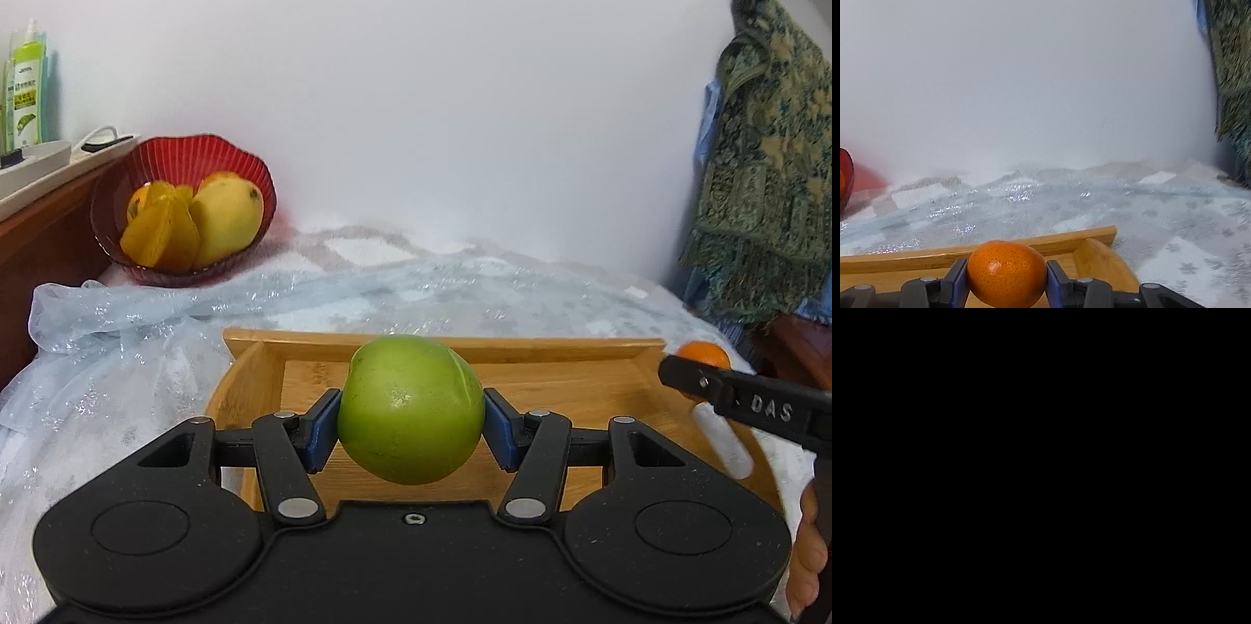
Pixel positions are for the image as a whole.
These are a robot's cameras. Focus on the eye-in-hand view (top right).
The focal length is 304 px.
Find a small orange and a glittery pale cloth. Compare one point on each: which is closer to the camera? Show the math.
Small orange: pixel (1006, 275), depth: about 11.9 cm
Glittery pale cloth: pixel (1193, 241), depth: about 27.6 cm
Comparison: 11.9 < 27.6
Closer to the camera: small orange
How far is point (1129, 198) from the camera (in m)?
0.384
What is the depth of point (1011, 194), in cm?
44.6
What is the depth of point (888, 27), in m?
0.480
